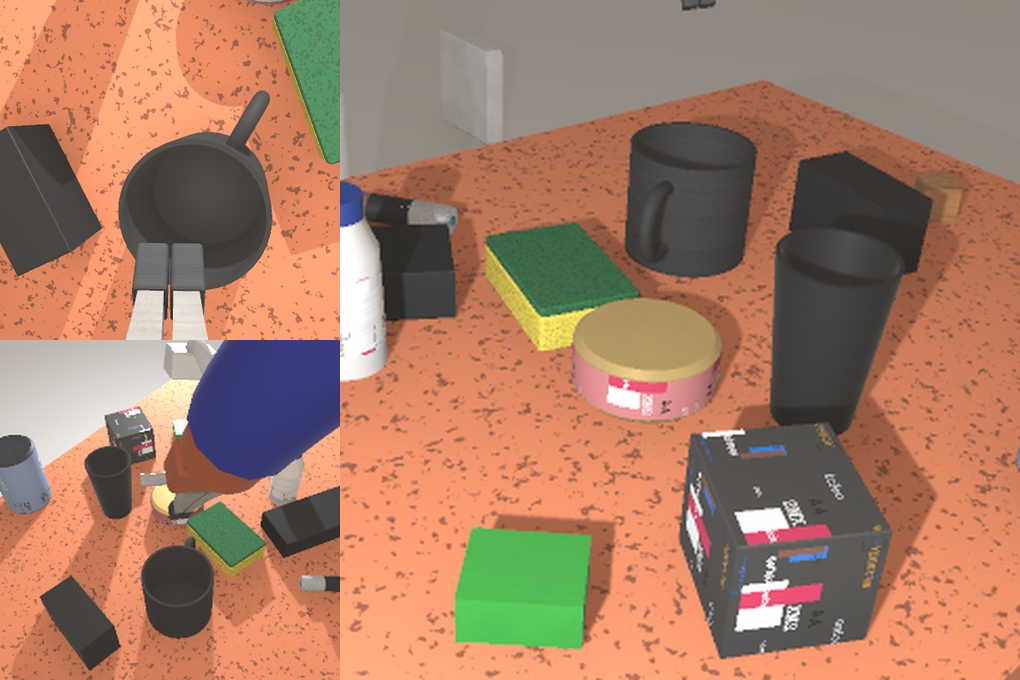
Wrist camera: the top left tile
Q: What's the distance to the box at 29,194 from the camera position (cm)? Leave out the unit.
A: 27.1
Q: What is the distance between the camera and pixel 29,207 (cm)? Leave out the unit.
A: 27.2
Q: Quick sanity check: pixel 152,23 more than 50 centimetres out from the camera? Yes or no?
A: no
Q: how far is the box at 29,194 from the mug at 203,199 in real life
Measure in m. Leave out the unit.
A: 0.123
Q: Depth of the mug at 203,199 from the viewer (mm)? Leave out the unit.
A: 303
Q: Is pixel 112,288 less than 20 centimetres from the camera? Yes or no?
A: no
